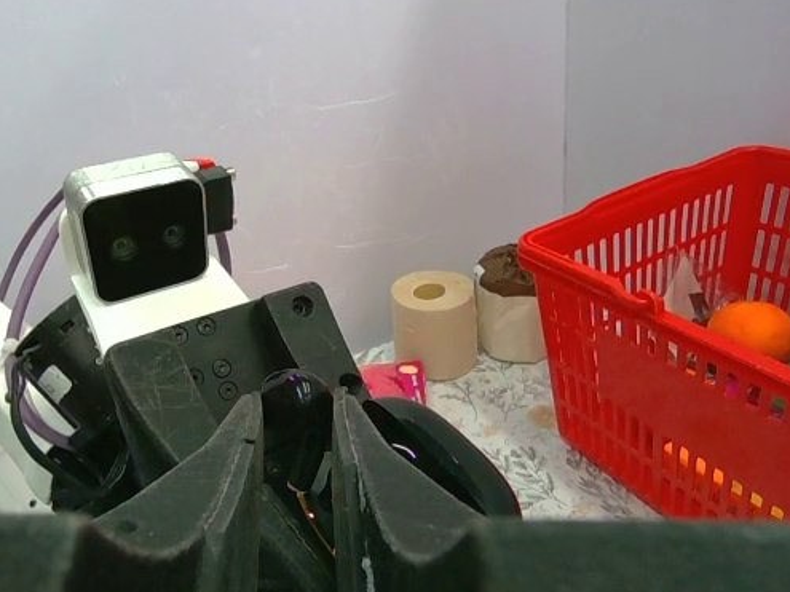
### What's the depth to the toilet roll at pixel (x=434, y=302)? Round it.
Roughly 77 centimeters.

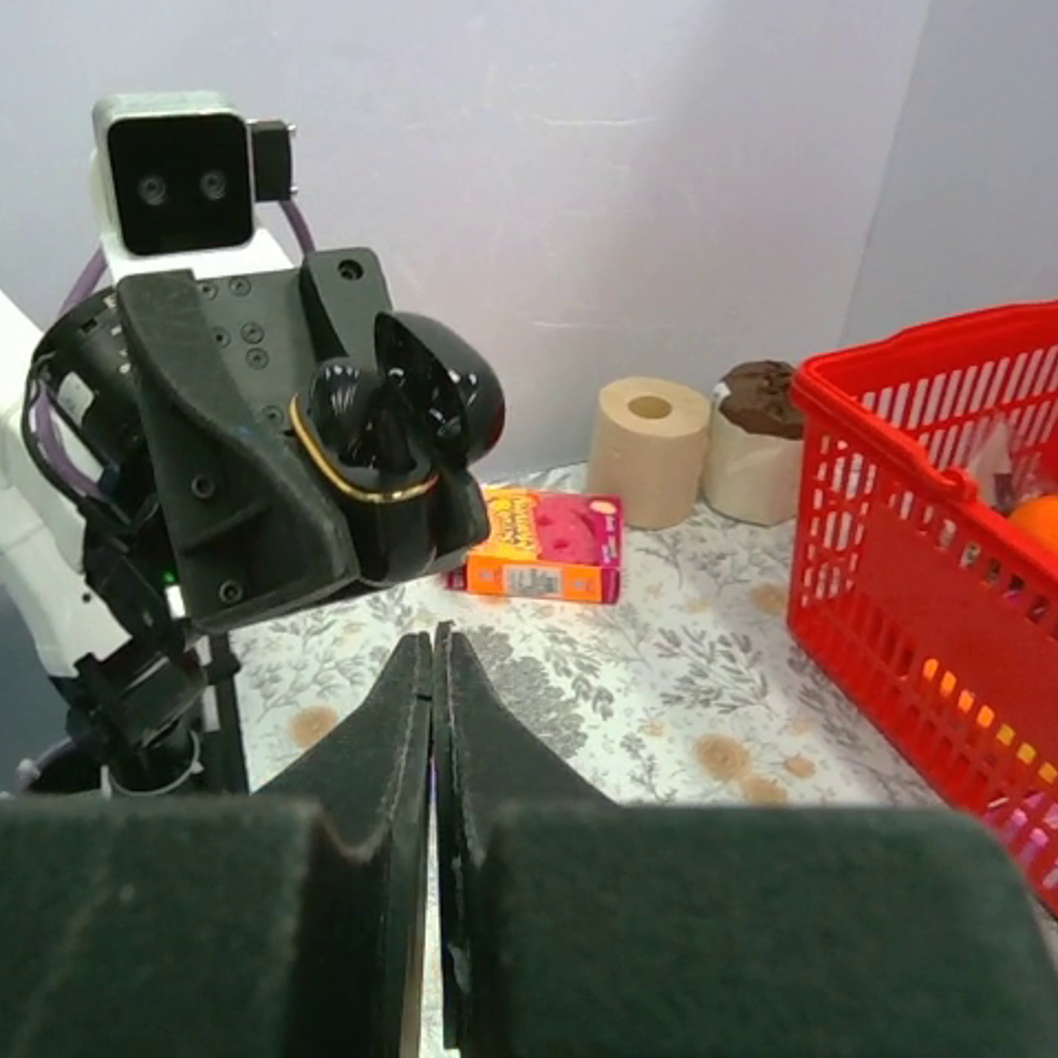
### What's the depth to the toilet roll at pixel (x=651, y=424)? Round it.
Roughly 78 centimeters.

